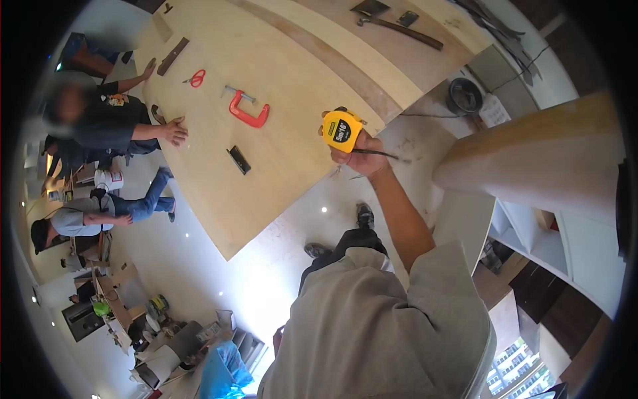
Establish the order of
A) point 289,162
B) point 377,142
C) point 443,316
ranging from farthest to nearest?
point 289,162 → point 377,142 → point 443,316

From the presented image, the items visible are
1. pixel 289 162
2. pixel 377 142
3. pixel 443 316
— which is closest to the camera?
pixel 443 316

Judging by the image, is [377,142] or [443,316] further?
[377,142]

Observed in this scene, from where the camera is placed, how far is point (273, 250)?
158.0cm

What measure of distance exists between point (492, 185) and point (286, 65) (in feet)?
3.323

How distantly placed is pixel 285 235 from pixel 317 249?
29.4cm

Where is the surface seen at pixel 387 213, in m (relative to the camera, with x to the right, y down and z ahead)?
(0.142, 0.008, 0.425)

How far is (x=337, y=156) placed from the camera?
38.0 centimetres

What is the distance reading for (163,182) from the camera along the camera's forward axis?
1421mm

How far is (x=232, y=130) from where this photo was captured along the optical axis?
65.0cm

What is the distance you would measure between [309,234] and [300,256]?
6.97 inches

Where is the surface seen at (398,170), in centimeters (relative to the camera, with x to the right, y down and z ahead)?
(52.4, -27.0, 132.0)

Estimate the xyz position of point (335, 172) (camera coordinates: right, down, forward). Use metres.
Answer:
(0.090, -0.261, 1.424)

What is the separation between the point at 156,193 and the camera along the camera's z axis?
137.2 cm

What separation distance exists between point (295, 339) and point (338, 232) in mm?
1149

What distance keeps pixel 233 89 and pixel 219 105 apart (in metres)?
0.086

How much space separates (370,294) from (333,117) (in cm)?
32.1

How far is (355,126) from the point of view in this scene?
1.063ft

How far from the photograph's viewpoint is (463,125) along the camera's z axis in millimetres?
1170

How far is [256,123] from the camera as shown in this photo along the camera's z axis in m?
0.627

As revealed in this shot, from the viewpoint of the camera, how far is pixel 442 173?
1.129 m
